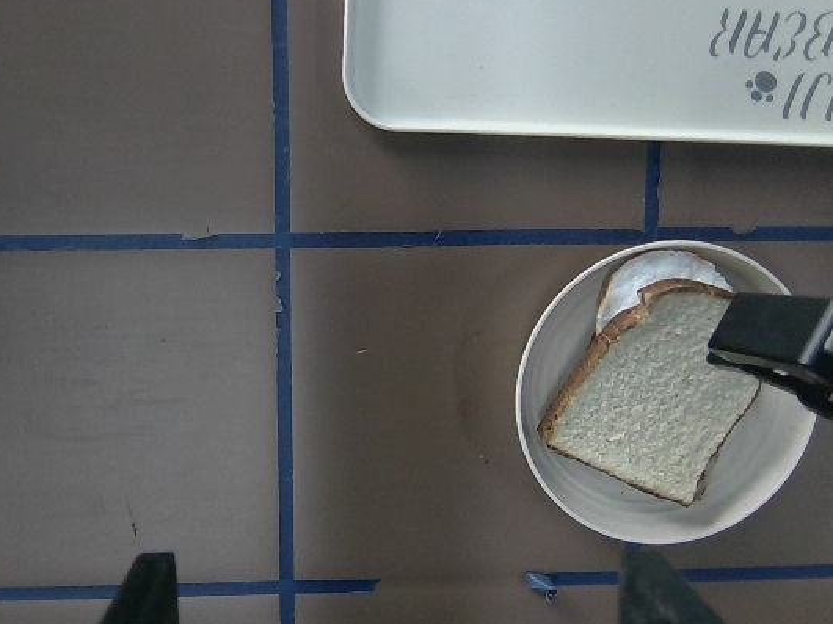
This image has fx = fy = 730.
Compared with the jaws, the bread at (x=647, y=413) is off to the right.
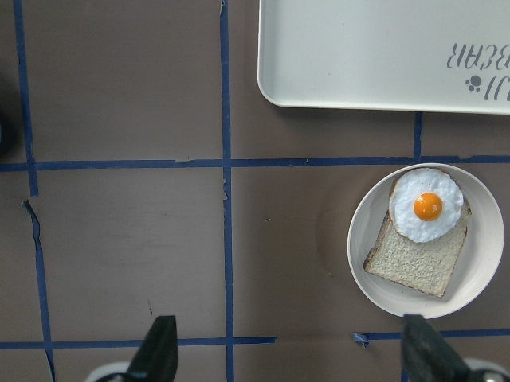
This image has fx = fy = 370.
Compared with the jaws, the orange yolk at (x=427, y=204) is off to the right.
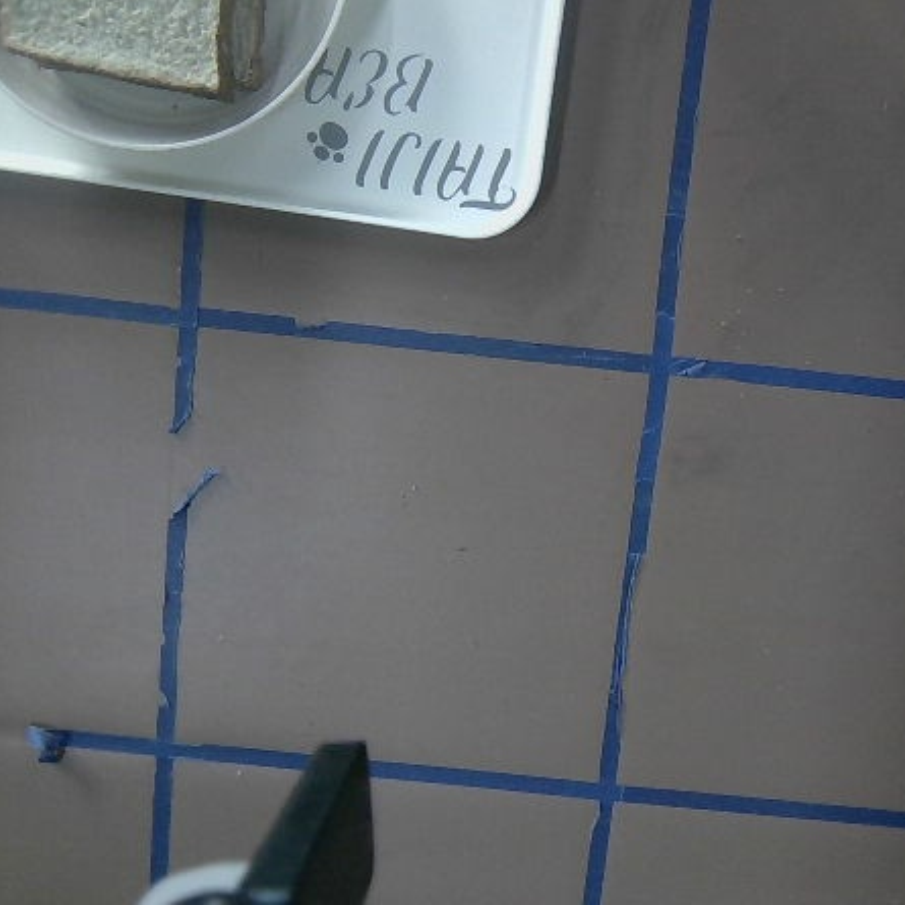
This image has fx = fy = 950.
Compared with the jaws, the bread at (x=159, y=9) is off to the left.
